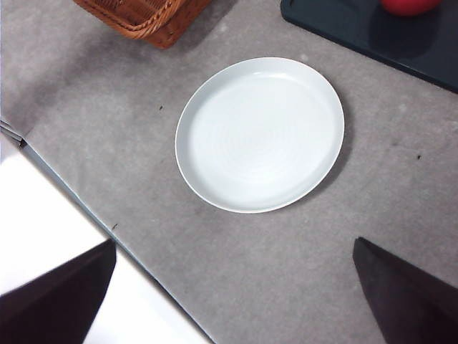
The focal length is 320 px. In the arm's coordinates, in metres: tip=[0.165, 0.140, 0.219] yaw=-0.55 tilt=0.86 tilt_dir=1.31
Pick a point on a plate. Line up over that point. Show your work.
Plate: at (259, 133)
Going straight down, the gripper lands at: (303, 294)
Error right in the image ≈ -0.033 m
Error up in the image ≈ 0.169 m
Image right, in the arm's axes = (cos(yaw), sin(yaw)) = (cos(-0.55), sin(-0.55)) = (0.853, -0.523)
Image up, in the arm's axes = (-sin(yaw), cos(yaw)) = (0.523, 0.853)
Move = error right · image right + error up · image up = -0.033 · (0.853, -0.523) + 0.169 · (0.523, 0.853) = (0.060, 0.161) m
New position = tip + move = (0.165, 0.140) + (0.060, 0.161) = (0.225, 0.301) m
Length of the move = √(0.060² + 0.161²) = 0.172 m
Lined up already (within 0.02 m)? 0.172 ≥ 0.02, so no
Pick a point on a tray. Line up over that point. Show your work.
Tray: at (372, 32)
Going straight down, the gripper lands at: (303, 294)
Error right in the image ≈ 0.103 m
Error up in the image ≈ 0.274 m
Image right, in the arm's axes = (cos(yaw), sin(yaw)) = (cos(-0.55), sin(-0.55)) = (0.853, -0.523)
Image up, in the arm's axes = (-sin(yaw), cos(yaw)) = (0.523, 0.853)
Move = error right · image right + error up · image up = 0.103 · (0.853, -0.523) + 0.274 · (0.523, 0.853) = (0.231, 0.180) m
New position = tip + move = (0.165, 0.140) + (0.231, 0.180) = (0.396, 0.320) m
Length of the move = √(0.231² + 0.180²) = 0.293 m
Lined up already (within 0.02 m)? 0.293 ≥ 0.02, so no
